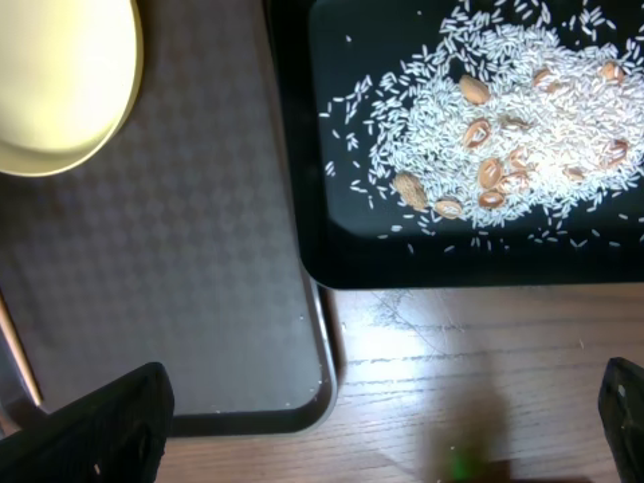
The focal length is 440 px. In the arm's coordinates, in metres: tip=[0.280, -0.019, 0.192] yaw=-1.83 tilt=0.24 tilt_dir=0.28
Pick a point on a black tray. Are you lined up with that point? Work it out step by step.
Black tray: pixel (515, 258)
Going straight down, the gripper lands at: (416, 223)
Error right in the image ≈ 0.066 m
Error up in the image ≈ -0.021 m
Image right, in the arm's axes = (cos(yaw), sin(yaw)) = (cos(-1.83), sin(-1.83)) = (-0.256, -0.967)
Image up, in the arm's axes = (-sin(yaw), cos(yaw)) = (0.967, -0.256)
Move = error right * image right + error up * image up = 0.066 * (-0.256, -0.967) + (-0.021) * (0.967, -0.256) = (-0.037, -0.058) m
New position = tip + move = (0.280, -0.019) + (-0.037, -0.058) = (0.243, -0.077) m
Distance to move = sqrt((-0.037)^2 + (-0.058)^2) = 0.069 m
Lined up (within 0.02 m)? 0.069 >= 0.02, so no
